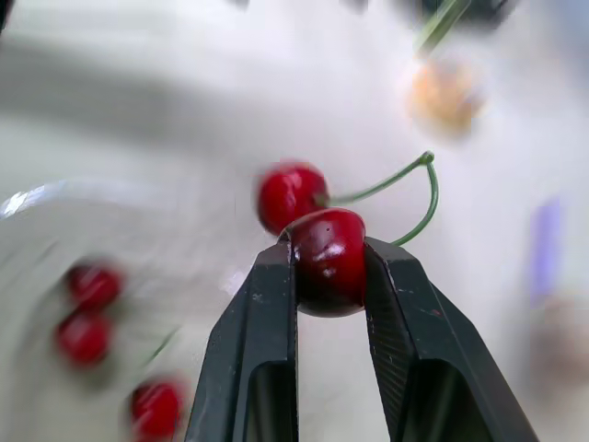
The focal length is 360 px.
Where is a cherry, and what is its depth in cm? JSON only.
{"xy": [289, 188], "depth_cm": 11.3}
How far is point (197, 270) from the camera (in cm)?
24.1
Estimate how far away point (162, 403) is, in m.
0.187
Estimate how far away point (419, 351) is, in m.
0.060
